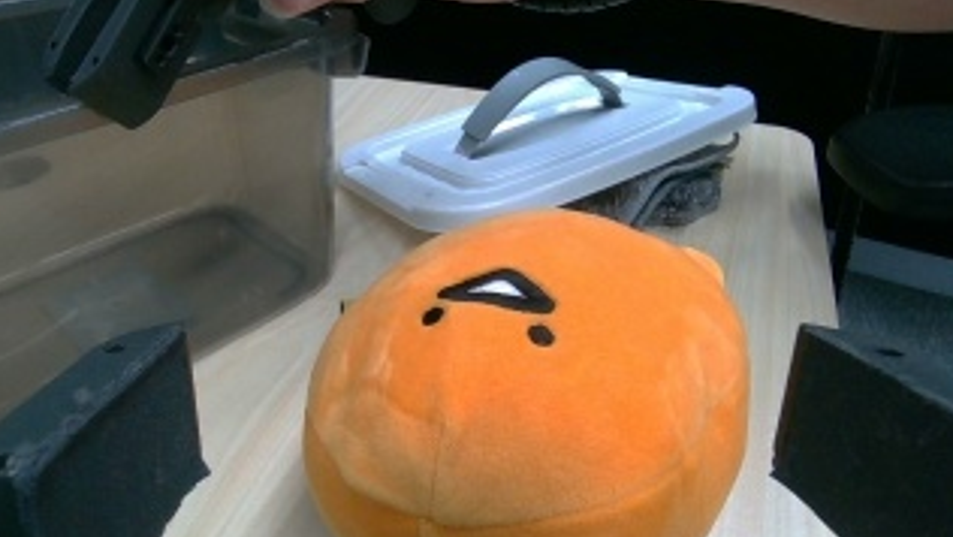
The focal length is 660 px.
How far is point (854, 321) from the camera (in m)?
1.314
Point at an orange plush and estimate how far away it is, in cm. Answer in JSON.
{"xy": [529, 423], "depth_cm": 13.4}
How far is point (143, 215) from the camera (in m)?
0.251
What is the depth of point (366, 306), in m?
0.177
